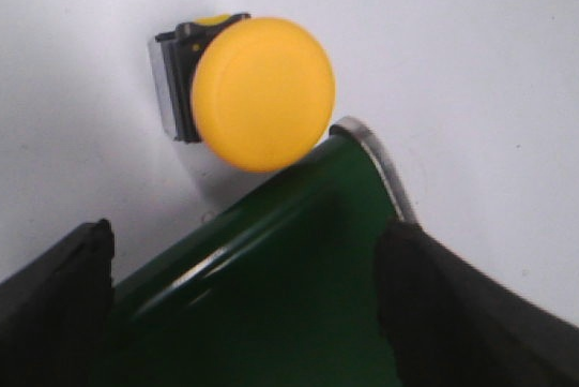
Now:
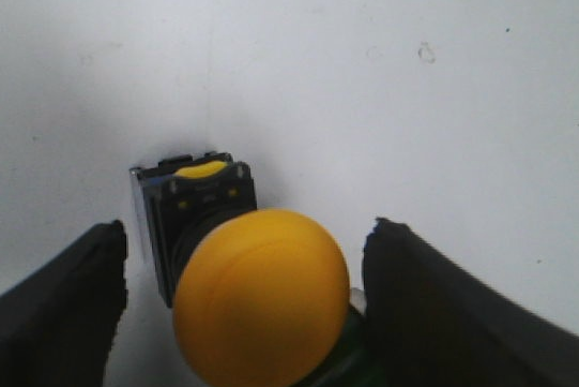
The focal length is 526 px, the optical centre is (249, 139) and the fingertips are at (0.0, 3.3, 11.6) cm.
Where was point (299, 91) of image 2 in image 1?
out of view
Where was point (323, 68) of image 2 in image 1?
out of view
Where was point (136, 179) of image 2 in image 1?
[155, 45]
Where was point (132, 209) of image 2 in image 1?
[151, 80]
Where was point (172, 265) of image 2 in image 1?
[188, 94]
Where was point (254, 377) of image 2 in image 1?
[260, 148]
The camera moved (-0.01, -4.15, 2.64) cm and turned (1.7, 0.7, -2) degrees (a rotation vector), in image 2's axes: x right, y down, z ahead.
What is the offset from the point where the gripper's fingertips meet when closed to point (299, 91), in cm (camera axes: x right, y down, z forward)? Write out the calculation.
Match in image 1: out of view, so can't triangulate
Estimated depth ≈ 18.9 cm
Right of the camera = (x − centre x) × depth / focal length = (299 − 249) × 18.9 / 526 = 1.8 cm
Down from the camera = (y − centre y) × depth / focal length = (91 − 139) × 18.9 / 526 = -1.7 cm
From the fingertips = (right, down, depth) − fingertips = (1.8, -1.7, 18.9) − (0.0, 3.3, 11.6) = (1.8, -5.0, 7.3) cm
Between the fingers? no
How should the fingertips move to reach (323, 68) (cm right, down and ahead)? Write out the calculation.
Match in image 1: out of view, so can't triangulate
Estimated depth ≈ 19.1 cm
Right of the camera = (x − centre x) × depth / focal length = (323 − 249) × 19.1 / 526 = 2.7 cm
Down from the camera = (y − centre y) × depth / focal length = (68 − 139) × 19.1 / 526 = -2.6 cm
From the fingertips = (right, down, depth) − fingertips = (2.7, -2.6, 19.1) − (0.0, 3.3, 11.6) = (2.7, -5.9, 7.5) cm
Between the fingers? no
